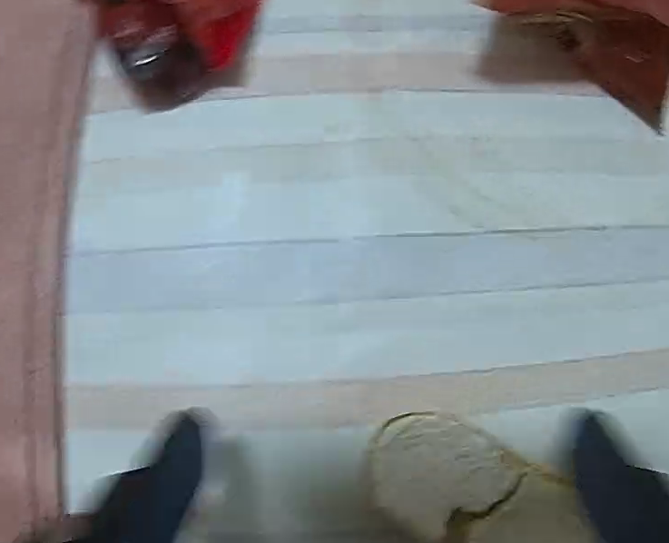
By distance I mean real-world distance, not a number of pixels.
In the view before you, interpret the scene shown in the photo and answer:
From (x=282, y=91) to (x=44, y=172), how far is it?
0.273 ft

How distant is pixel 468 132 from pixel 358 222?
4.6 cm

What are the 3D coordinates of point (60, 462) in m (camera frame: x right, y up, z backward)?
(-0.082, -0.056, -0.144)

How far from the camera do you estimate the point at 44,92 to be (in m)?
0.170

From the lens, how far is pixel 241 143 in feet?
0.542

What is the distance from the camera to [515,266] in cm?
15.6

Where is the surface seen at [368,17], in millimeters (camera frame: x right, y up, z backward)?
(10, 86, -176)

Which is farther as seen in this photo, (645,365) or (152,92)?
(152,92)

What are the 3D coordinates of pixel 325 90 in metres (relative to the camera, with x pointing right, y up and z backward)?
(-0.003, 0.057, -0.169)

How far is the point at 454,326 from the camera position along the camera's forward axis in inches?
6.01

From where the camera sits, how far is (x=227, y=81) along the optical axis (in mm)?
170

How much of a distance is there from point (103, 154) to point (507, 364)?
0.139 m

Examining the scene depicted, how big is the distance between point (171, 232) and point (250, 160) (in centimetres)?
3.2

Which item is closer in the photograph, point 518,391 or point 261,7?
point 518,391

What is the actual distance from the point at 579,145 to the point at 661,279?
0.167 feet

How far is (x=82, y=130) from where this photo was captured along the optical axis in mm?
167

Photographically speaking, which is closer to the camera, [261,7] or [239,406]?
[239,406]

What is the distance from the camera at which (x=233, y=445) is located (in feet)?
0.479

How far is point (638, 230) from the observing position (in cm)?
15.8

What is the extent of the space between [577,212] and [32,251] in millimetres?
171

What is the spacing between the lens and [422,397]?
0.149 m
